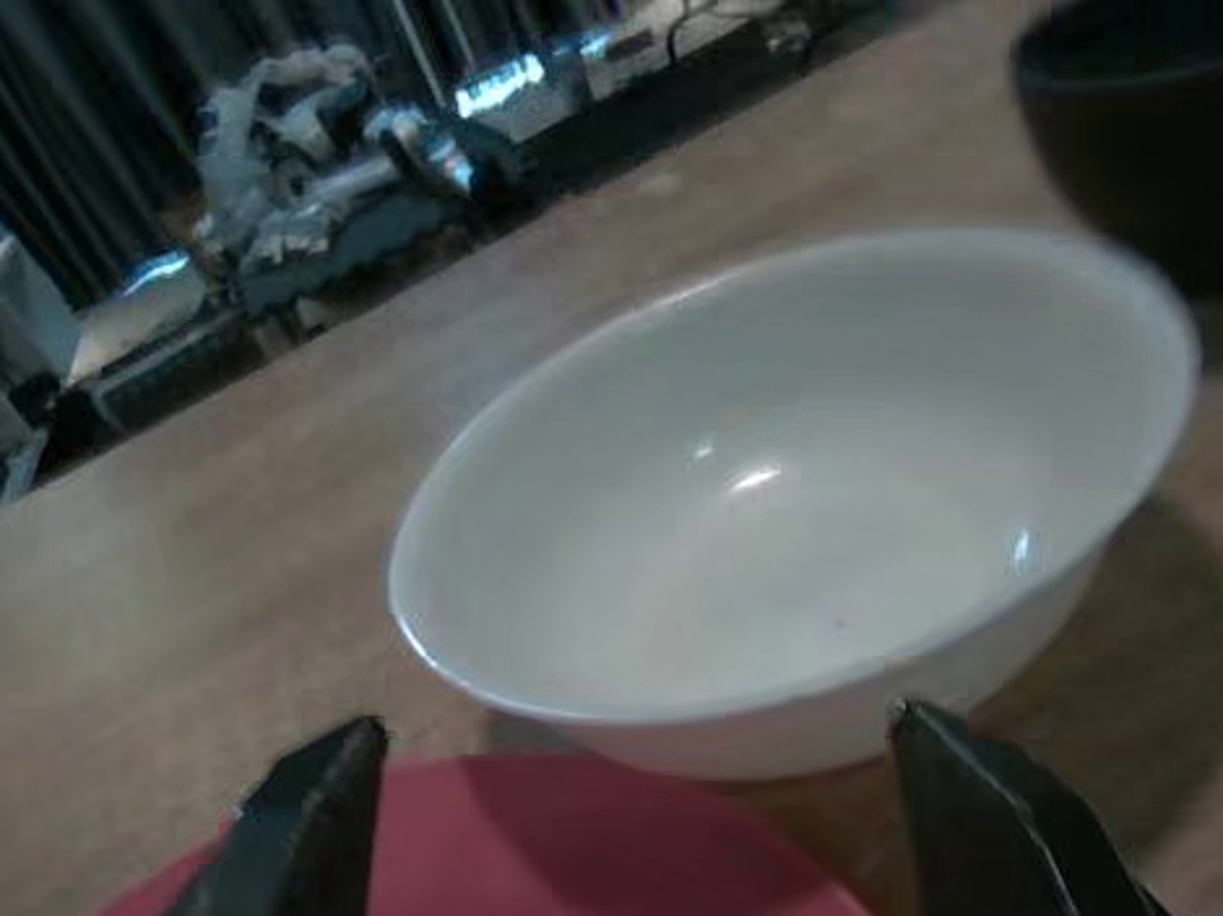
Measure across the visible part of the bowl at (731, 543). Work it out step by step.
Actual size ≈ 13.2 cm
Endpoints: (454, 686), (1185, 310)
Apparent size = sqrt((1185 - 454)^2 + (686 - 310)^2) = 822 px
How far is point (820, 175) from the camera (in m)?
0.401
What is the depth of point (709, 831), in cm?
17.0
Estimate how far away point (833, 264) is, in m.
0.232
